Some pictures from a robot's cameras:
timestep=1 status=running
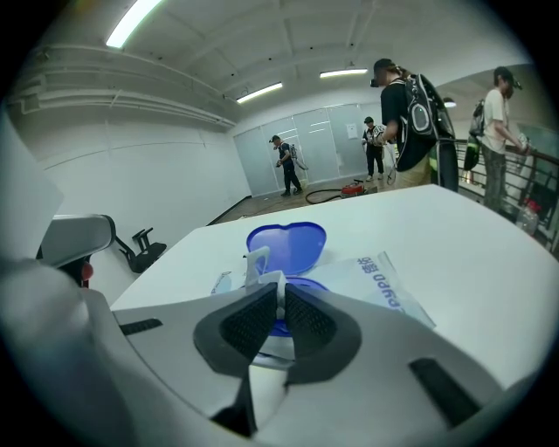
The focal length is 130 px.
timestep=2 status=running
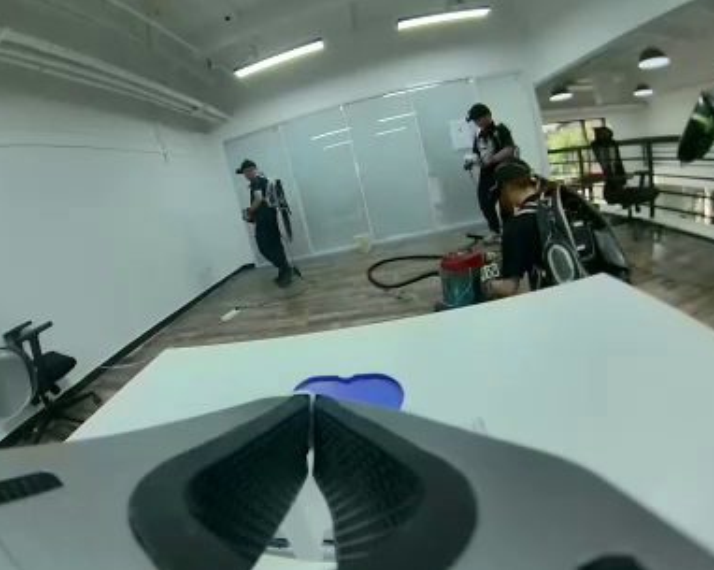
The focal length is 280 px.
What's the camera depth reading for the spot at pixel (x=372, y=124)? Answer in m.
4.06
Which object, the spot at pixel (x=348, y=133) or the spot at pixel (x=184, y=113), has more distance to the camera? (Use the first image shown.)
spot at pixel (x=348, y=133)
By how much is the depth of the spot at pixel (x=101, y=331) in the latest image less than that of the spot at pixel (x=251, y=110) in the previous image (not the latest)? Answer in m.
1.62
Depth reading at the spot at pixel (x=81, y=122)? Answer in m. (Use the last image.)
1.77
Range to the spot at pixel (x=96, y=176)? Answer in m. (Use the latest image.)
2.02
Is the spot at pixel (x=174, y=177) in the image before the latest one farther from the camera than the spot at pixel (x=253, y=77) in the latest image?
no
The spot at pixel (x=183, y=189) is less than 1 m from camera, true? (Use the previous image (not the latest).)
no
